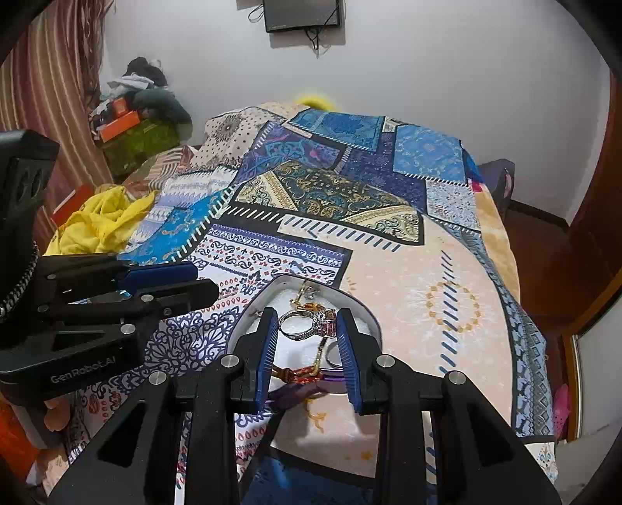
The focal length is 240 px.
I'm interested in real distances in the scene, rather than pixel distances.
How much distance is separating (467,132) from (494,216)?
98.7cm

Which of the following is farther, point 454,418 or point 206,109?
point 206,109

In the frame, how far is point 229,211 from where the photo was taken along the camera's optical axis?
11.49 inches

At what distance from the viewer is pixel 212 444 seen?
43mm

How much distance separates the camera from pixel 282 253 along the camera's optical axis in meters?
0.246

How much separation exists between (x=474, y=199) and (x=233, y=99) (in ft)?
4.682

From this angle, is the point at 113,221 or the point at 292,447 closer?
the point at 292,447

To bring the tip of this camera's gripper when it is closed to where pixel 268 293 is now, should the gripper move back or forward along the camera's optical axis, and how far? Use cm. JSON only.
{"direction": "forward", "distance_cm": 5.3}

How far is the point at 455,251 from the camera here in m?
0.226

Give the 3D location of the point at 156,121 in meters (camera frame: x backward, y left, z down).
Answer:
(-1.190, 0.968, -0.902)

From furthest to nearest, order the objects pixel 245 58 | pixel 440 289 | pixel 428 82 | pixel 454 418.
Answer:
pixel 245 58
pixel 428 82
pixel 440 289
pixel 454 418

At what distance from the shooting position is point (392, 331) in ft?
0.546

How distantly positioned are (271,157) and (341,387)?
0.450 metres

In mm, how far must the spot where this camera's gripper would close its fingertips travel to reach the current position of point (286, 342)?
34

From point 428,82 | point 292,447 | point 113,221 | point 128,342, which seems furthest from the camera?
point 428,82

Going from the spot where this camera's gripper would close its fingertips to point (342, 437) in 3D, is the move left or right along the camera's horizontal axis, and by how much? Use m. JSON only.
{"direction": "right", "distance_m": 0.023}

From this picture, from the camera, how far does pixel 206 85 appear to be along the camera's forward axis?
3.817 feet

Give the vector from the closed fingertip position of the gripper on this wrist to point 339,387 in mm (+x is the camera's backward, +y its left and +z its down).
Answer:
(-3, -21, 44)

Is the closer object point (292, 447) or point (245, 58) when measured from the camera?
point (292, 447)

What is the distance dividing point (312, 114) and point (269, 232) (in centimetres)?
56.4

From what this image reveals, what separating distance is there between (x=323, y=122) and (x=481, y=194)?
1.576ft

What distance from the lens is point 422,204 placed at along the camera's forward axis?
43.9 cm

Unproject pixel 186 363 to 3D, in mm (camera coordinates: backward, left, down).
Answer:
(-164, 93, 86)

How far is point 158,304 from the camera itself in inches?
4.14

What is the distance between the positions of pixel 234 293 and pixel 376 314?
0.129m

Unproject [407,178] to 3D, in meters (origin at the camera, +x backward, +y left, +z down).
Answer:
(-0.499, -0.244, -0.183)

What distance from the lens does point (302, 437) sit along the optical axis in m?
0.117
